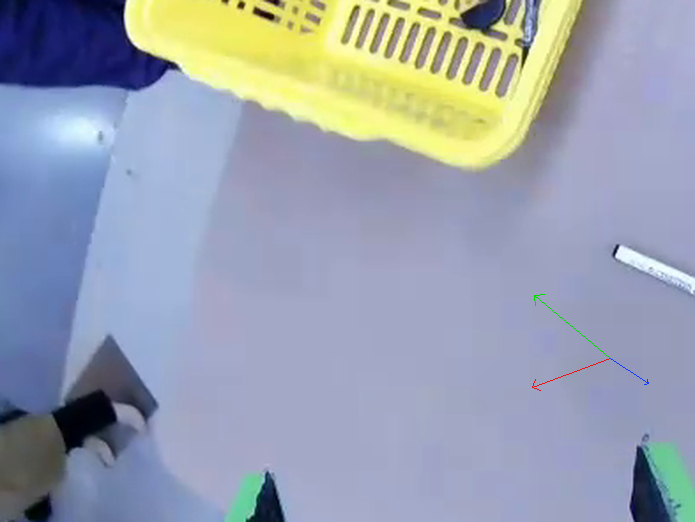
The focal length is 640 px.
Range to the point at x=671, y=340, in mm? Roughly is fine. Roughly 419 mm.
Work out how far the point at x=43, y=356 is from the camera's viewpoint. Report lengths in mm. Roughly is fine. Roughly 2103 mm.
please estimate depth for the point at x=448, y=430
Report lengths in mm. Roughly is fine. Roughly 502 mm.
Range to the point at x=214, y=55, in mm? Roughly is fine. Roughly 346 mm.
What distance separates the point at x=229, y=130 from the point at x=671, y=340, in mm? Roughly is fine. Roughly 1406 mm.
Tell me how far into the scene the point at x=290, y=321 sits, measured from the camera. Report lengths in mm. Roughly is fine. Roughly 559 mm.
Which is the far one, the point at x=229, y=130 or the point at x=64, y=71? The point at x=229, y=130.
